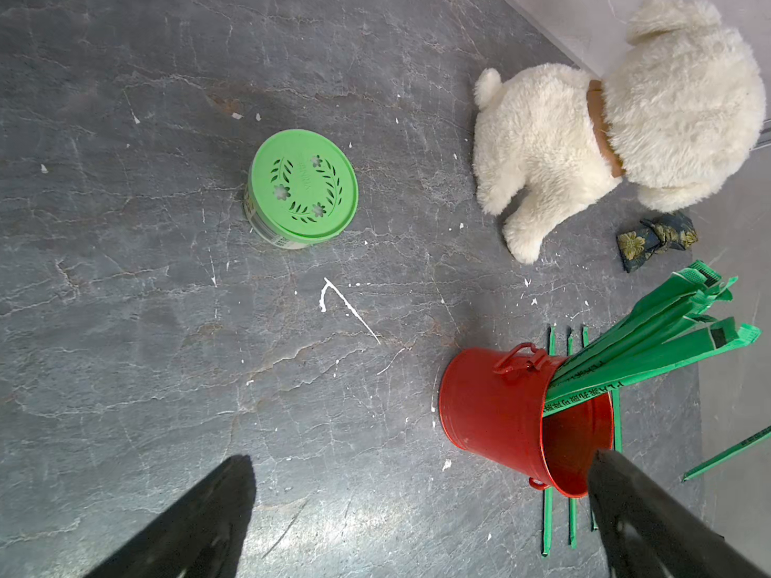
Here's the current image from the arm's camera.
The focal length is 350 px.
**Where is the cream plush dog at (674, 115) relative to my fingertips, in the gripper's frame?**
right: 18.8 cm, up: 7.1 cm, forward: 22.5 cm

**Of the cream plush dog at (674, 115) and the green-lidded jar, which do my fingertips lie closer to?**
green-lidded jar

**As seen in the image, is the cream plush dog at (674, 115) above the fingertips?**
yes

